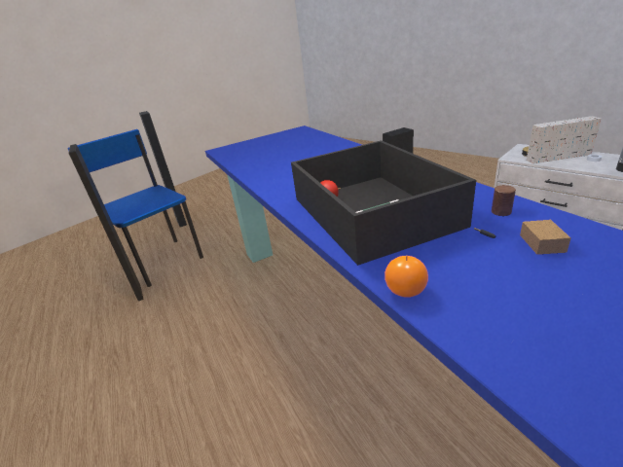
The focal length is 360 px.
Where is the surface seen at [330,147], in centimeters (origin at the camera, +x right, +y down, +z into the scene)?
(8.0, -36.4, 151.8)

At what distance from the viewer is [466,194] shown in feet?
2.611

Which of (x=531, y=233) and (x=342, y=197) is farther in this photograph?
(x=342, y=197)

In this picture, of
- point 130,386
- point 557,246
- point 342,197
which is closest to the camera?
point 557,246

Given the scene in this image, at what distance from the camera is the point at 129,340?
186.8 cm

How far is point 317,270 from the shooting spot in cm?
219.5

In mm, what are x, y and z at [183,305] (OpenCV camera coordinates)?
(-734, 416, 2057)

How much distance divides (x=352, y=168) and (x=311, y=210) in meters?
0.229

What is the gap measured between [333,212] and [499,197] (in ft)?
1.319

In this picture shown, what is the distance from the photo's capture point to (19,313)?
2178mm

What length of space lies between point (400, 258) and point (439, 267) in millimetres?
127

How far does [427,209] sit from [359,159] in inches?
15.43

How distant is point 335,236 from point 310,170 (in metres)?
0.291

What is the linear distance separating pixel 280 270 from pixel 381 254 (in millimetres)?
1512

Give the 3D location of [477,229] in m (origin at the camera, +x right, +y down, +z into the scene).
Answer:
(0.381, -0.010, 0.824)

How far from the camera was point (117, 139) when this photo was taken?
225.0 centimetres

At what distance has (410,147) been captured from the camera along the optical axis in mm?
2075

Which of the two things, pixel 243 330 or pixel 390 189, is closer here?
pixel 390 189

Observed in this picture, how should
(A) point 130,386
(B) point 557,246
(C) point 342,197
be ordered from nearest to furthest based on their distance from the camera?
(B) point 557,246, (C) point 342,197, (A) point 130,386

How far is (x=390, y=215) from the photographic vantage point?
74.3cm

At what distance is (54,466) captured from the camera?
1335mm

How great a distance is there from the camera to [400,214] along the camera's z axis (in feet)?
2.466

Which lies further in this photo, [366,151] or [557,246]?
[366,151]
